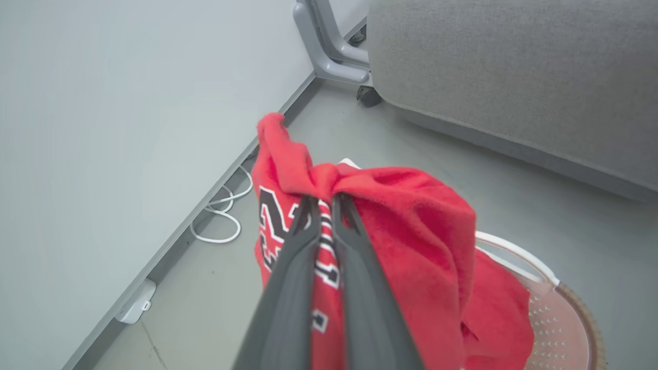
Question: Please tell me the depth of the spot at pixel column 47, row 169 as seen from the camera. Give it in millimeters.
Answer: 367 mm

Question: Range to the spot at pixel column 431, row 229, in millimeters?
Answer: 102 mm

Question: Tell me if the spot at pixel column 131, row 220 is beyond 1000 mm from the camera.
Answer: nope

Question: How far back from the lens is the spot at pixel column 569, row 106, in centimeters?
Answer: 30.2 cm

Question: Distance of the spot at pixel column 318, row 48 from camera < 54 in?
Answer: yep

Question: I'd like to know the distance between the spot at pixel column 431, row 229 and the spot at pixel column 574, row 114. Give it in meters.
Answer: 0.346 m

